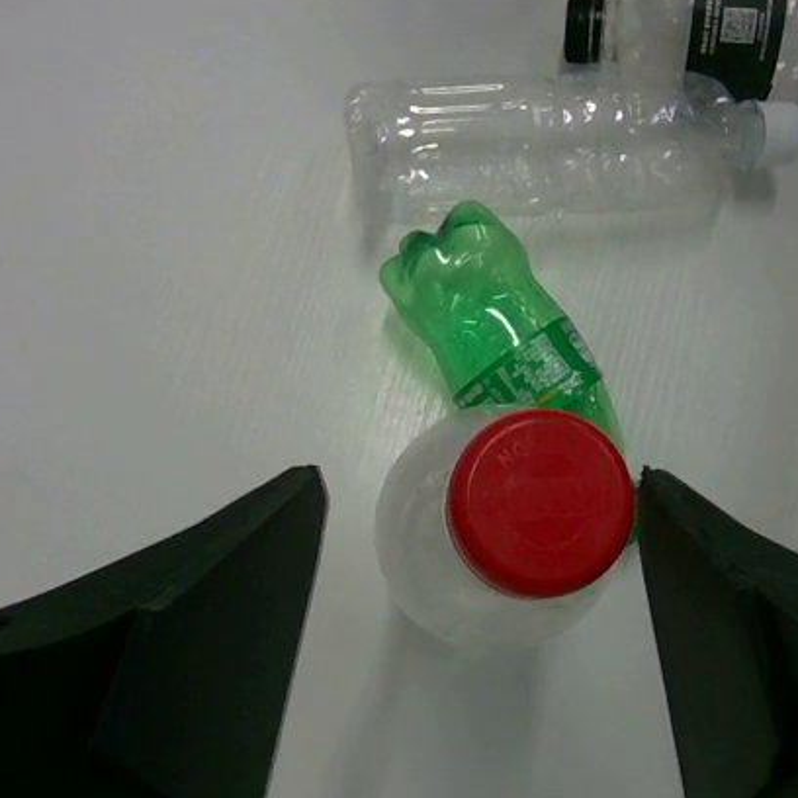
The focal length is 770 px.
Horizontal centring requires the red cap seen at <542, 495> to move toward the left.
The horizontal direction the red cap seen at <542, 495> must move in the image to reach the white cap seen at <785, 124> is right.
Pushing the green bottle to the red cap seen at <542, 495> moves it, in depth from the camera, closer
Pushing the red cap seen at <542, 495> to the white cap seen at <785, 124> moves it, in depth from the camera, farther
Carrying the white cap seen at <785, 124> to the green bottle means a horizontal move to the left in the frame.
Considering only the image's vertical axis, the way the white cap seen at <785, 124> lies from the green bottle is up.
